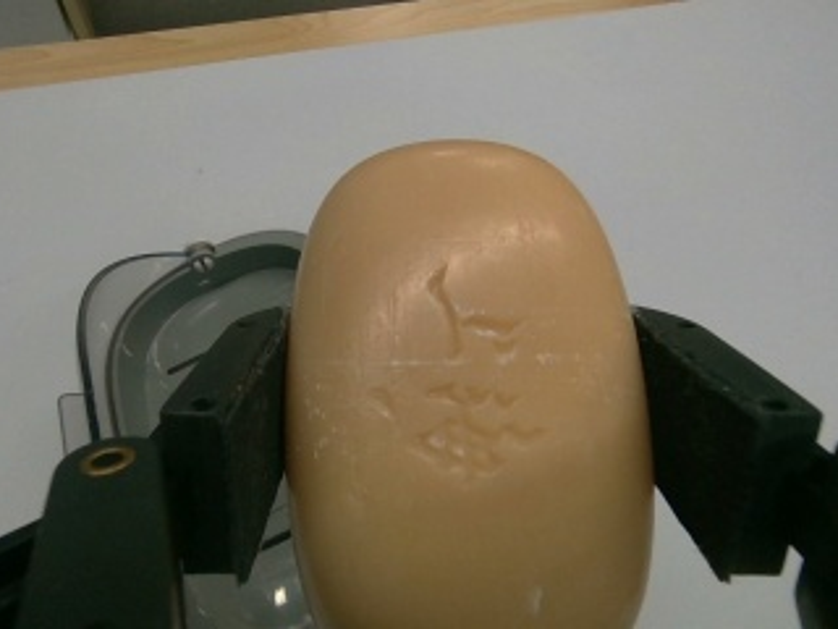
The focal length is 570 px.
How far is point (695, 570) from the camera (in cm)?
19.3
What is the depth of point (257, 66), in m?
0.333
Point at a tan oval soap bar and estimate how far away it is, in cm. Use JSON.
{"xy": [470, 459], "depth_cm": 7.5}
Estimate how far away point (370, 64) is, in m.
0.343
